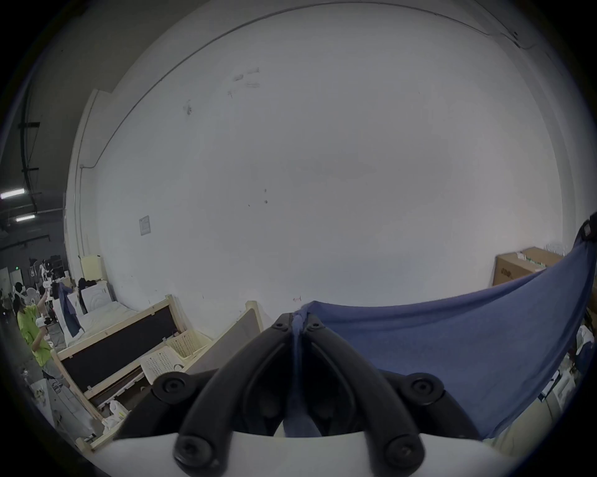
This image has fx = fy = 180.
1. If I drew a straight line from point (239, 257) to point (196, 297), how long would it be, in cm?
Just about 58.0 cm.
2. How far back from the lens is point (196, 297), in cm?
The depth is 116.7 cm.
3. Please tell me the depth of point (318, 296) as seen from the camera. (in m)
Around 0.914 m.
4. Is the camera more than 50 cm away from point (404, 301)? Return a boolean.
True
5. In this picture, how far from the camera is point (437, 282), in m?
Depth: 0.732 m.
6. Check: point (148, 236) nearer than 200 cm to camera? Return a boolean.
True
